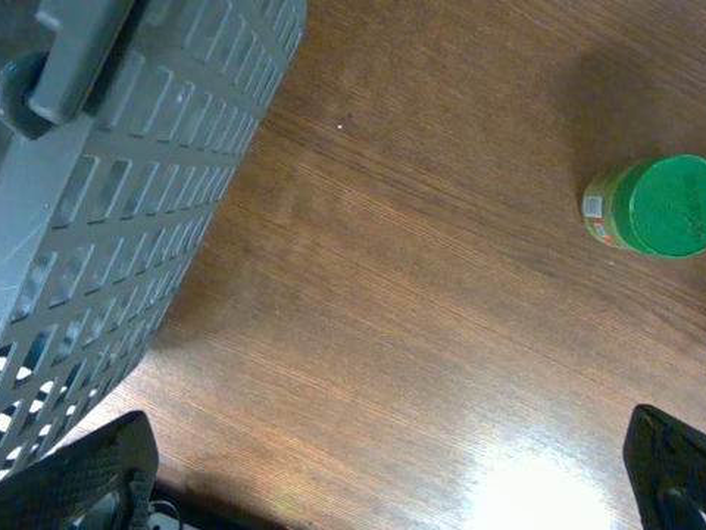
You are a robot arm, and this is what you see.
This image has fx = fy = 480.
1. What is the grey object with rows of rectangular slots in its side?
It is a grey plastic basket with slotted sides.
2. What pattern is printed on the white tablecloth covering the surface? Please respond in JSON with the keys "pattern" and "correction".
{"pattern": null, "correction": "There is no white tablecloth; the visible surface is bare brown with a wood grain."}
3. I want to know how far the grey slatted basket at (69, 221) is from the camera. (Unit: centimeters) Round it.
18 centimetres.
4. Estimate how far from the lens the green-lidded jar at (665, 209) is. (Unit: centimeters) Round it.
About 29 centimetres from the camera.
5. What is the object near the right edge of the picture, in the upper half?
It is a small container with a green lid and a printed label.
